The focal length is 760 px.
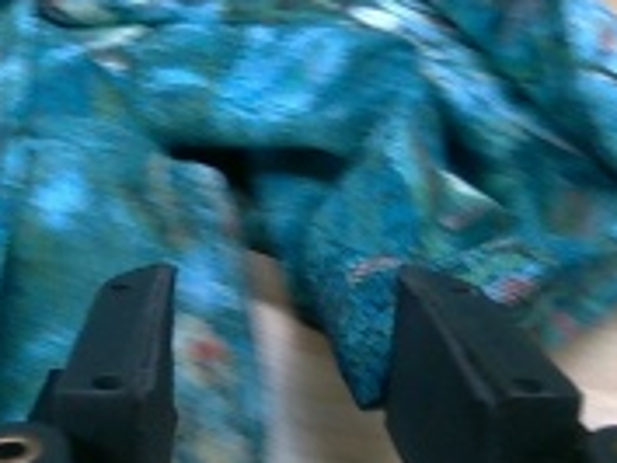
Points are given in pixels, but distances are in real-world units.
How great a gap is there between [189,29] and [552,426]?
13.4cm

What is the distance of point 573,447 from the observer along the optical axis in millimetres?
72

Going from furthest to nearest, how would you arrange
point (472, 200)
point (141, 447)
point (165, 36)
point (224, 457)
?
point (165, 36)
point (472, 200)
point (224, 457)
point (141, 447)

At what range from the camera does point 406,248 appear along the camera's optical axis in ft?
0.43

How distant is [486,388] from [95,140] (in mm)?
112

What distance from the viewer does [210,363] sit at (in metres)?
0.12

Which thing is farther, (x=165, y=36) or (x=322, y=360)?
(x=165, y=36)

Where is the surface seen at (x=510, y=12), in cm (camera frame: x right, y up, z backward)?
(4.4, 4.9, -17.8)

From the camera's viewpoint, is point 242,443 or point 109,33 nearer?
point 242,443

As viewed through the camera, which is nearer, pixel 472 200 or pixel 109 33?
pixel 472 200

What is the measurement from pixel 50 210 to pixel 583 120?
0.11m

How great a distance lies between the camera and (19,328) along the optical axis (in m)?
0.12

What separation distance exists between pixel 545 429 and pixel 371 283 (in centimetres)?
4.9

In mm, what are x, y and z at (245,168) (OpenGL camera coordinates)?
(-14, 14, -170)

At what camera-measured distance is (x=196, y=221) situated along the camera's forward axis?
5.99 inches

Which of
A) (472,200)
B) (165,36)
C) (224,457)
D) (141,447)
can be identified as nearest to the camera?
(141,447)

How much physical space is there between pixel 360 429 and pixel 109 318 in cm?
7.1

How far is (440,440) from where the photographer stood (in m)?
0.08

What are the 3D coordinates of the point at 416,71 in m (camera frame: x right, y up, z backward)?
(0.022, 0.034, -0.168)

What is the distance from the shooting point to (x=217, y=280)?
14.0 centimetres

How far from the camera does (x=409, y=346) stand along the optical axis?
3.66 inches

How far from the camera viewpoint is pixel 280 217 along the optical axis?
161mm
